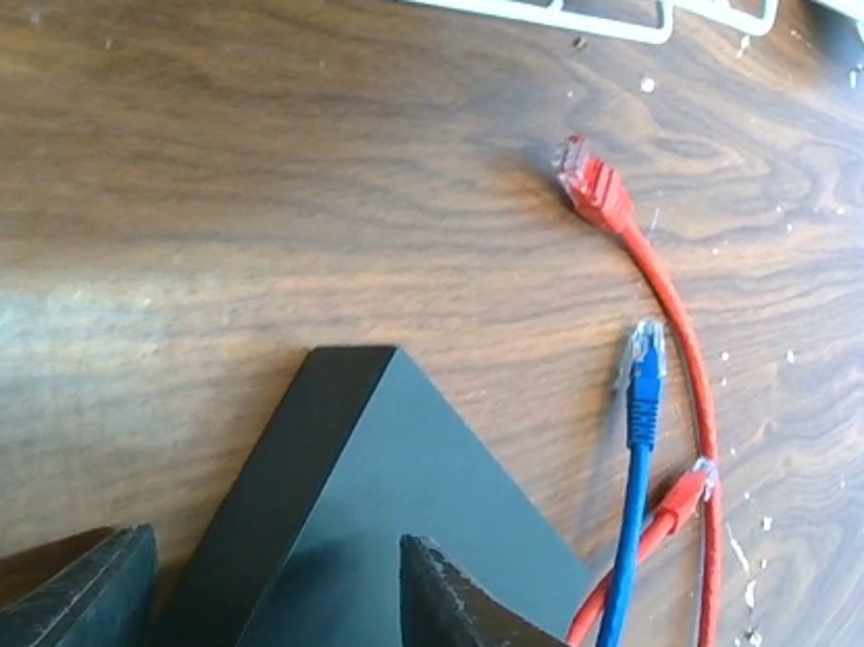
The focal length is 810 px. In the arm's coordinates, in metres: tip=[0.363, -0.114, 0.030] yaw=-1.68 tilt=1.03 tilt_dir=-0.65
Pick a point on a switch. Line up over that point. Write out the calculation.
Switch: pixel (348, 598)
Where the gripper would land: (274, 550)
Offset right in the image ~ 0.013 m
Offset up in the image ~ -0.010 m
Image right, in the arm's axes = (cos(yaw), sin(yaw)) = (cos(-1.68), sin(-1.68)) = (-0.109, -0.994)
Image up, in the arm's axes = (-sin(yaw), cos(yaw)) = (0.994, -0.109)
Move = offset right * image right + offset up * image up = 0.013 * (-0.109, -0.994) + (-0.010) * (0.994, -0.109) = (-0.011, -0.012) m
Target = tip + move = (0.363, -0.114) + (-0.011, -0.012) = (0.352, -0.126) m
Length of the move = sqrt((-0.011)**2 + (-0.012)**2) = 0.016 m
Lined up before moving (within 0.02 m)? 0.016 < 0.02, so yes
